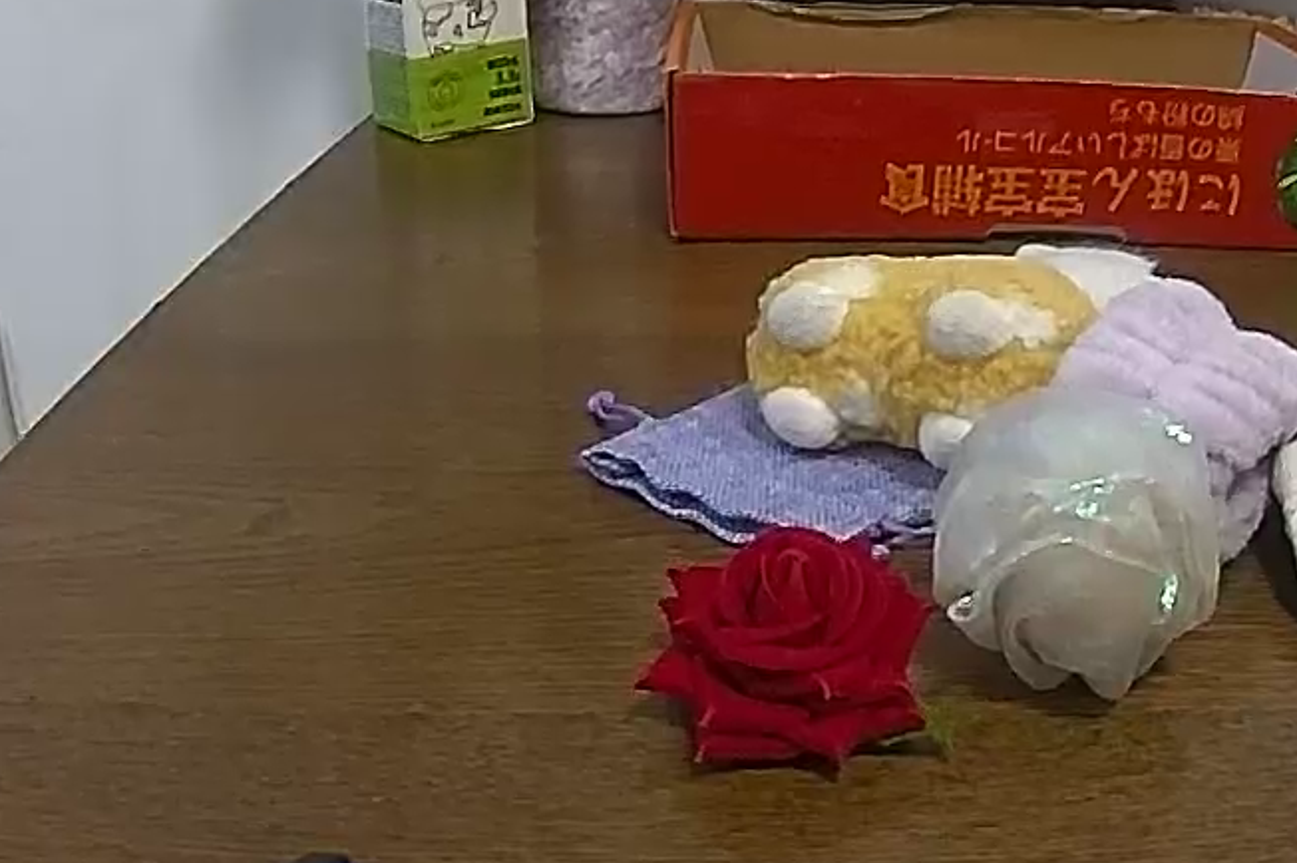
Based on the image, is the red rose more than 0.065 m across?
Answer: no
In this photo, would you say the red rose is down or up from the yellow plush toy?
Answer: down
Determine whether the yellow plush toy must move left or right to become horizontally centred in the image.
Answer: left
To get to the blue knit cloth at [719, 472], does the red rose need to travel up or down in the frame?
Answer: up
